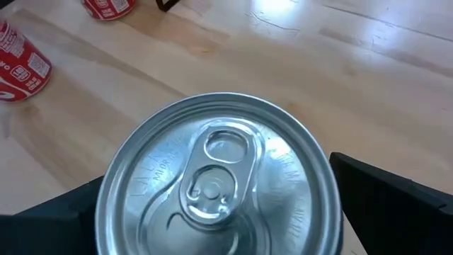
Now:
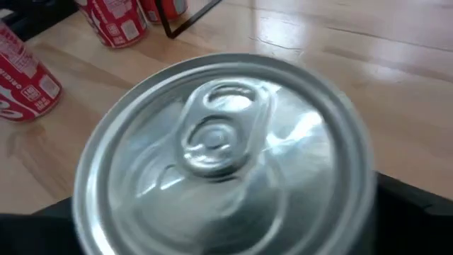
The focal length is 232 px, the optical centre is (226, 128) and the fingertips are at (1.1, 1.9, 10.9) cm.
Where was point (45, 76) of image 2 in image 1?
[33, 55]
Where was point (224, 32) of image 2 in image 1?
[218, 6]
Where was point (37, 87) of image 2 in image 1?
[26, 67]
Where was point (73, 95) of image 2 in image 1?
[64, 73]
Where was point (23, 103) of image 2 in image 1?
[13, 84]
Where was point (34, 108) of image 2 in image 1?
[25, 88]
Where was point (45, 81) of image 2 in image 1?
[34, 60]
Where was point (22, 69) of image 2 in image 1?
[8, 49]
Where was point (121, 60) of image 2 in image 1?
[111, 35]
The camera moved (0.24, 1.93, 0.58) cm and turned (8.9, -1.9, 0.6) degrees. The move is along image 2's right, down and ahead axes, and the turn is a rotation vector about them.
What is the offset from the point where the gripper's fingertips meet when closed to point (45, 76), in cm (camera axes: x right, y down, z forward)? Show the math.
In image 1: (33, 55)
Lens distortion: small
With the camera's turn undone = (33, 55) rotated by (-8.9, 1.9, -0.6) degrees = (51, 96)
Shift in y = 96 − 76 = 20 px
Pixels from centre = 96 − 128 = -32 px
Depth = (focal length × move down − pixels from centre × move ahead) / shift = (232 × 1.93 − (-32) × 0.58) / 20 = (447.76 − (-18.56)) / 20 = 466.32 / 20 = 23.3 cm
Right of the camera ≈ -18.5 cm
Down from the camera ≈ -5.2 cm
From the fingertips = (right, down, depth) − fingertips = (-18.5, -5.2, 23.3) − (1.1, 1.9, 10.9) = (-19.6, -7.1, 12.4) cm
Between the fingers? no
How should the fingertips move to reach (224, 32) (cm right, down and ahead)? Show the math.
In image 1: (218, 6)
Lens distortion: small
With the camera's turn undone = (218, 6) rotated by (-8.9, 1.9, -0.6) degrees = (225, 49)
Shift in y = 49 − 32 = 17 px
Pixels from centre = 49 − 128 = -79 px
Depth = (focal length × move down − pixels from centre × move ahead) / shift = (232 × 1.93 − (-79) × 0.58) / 17 = (447.76 − (-45.82)) / 17 = 493.58 / 17 = 29.0 cm
Right of the camera = (x − centre x) × depth / focal length = (224 − 226) × 29.0 / 232 = -0.2 cm
Down from the camera = (y − centre y) × depth / focal length = (32 − 128) × 29.0 / 232 = -12.0 cm
From the fingertips = (right, down, depth) − fingertips = (-0.2, -12.0, 29.0) − (1.1, 1.9, 10.9) = (-1.3, -13.9, 18.1) cm
Between the fingers? no
